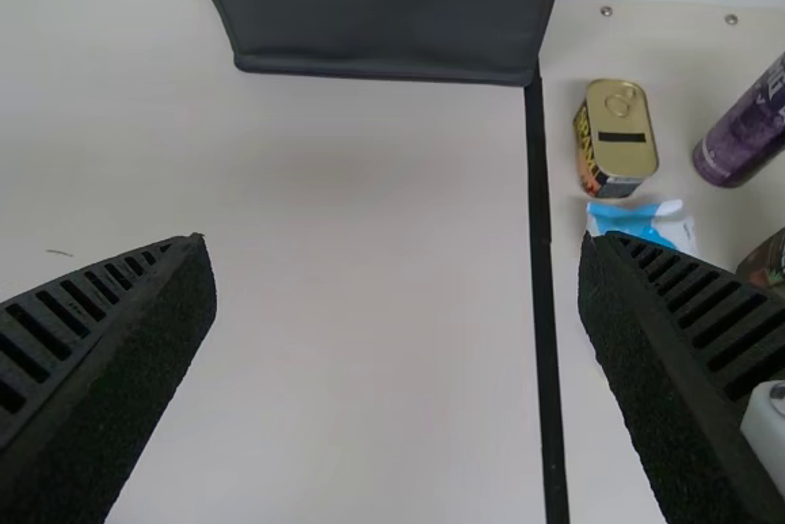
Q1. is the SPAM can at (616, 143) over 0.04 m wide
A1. Yes.

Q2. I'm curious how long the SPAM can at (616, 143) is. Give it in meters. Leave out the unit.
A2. 0.109

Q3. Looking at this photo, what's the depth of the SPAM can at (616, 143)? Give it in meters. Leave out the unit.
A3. 0.461

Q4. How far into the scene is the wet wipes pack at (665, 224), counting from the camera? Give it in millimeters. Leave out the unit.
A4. 450

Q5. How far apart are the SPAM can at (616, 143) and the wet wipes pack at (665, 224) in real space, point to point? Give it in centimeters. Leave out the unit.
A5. 8.1

